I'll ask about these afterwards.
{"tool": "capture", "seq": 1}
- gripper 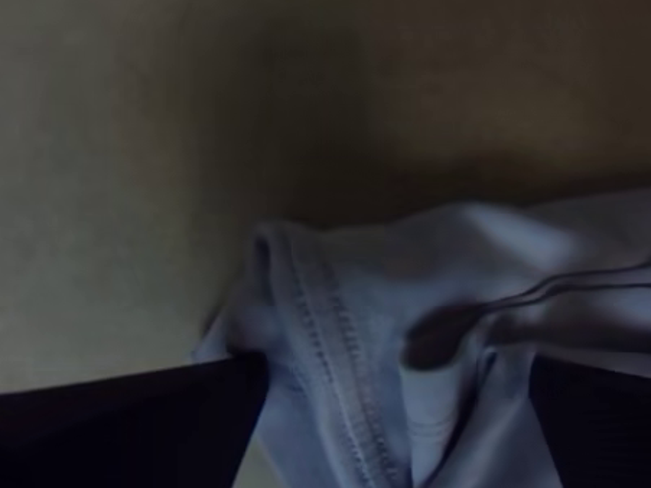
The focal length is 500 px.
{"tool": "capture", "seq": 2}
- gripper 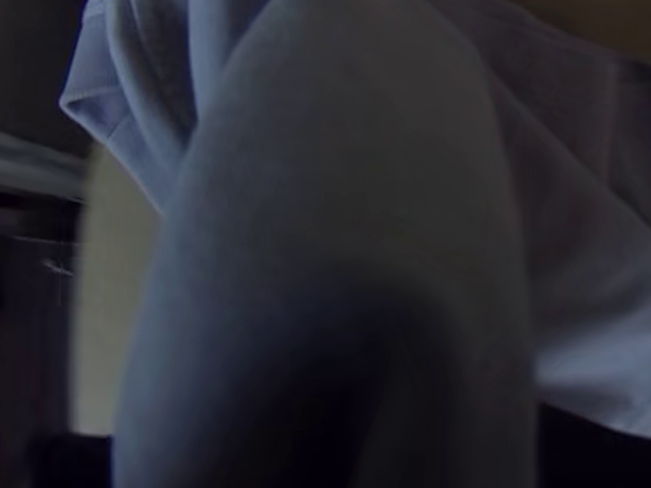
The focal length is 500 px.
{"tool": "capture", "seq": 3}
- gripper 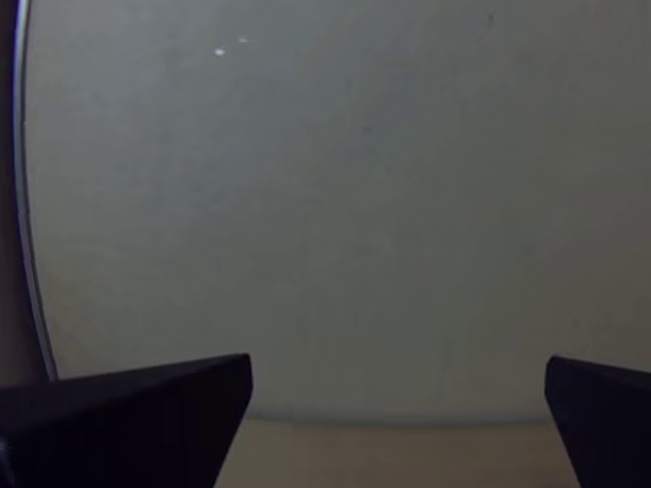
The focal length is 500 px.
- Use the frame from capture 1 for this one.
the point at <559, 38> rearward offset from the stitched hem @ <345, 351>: 2.0 cm
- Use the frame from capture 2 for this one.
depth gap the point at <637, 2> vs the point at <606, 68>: 3.1 cm
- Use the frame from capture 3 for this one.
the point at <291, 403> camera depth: 66.4 cm
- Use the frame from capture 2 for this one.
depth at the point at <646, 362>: 11.9 cm
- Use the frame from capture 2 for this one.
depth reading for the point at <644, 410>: 12.7 cm
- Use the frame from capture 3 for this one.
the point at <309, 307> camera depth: 61.9 cm
